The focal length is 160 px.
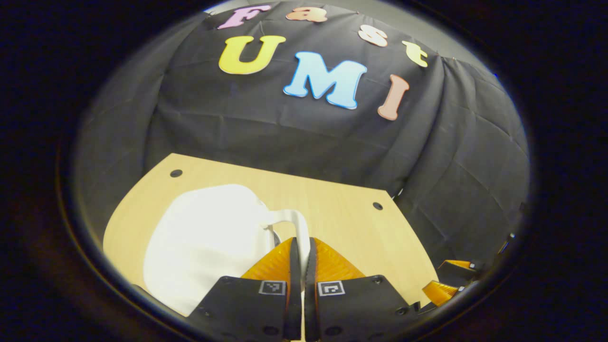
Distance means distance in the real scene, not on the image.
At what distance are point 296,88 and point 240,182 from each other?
0.605 metres

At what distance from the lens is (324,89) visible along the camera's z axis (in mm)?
687

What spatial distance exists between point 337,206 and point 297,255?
1.752 ft

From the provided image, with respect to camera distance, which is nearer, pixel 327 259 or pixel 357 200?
pixel 327 259

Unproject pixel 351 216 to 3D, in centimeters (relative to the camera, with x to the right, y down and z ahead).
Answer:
(19.5, 19.4, 57.5)

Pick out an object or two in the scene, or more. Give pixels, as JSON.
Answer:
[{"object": "pinched handle", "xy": [290, 217]}, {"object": "white lid", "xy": [208, 237]}]

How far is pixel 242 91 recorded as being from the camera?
26.65 inches

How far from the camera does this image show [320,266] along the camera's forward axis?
0.087 m

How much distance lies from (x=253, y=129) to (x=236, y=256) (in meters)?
0.763

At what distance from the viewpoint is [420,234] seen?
0.710 m

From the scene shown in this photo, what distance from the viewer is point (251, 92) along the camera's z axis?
686mm

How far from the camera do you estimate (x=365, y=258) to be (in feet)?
1.302

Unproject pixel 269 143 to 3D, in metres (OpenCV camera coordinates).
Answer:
(-0.194, -0.194, 0.816)

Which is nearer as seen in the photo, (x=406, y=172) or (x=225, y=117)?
(x=225, y=117)

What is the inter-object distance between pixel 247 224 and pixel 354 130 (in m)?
0.794

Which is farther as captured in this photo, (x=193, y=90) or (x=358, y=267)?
(x=193, y=90)

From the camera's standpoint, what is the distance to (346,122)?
775 millimetres

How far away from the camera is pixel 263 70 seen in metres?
0.624
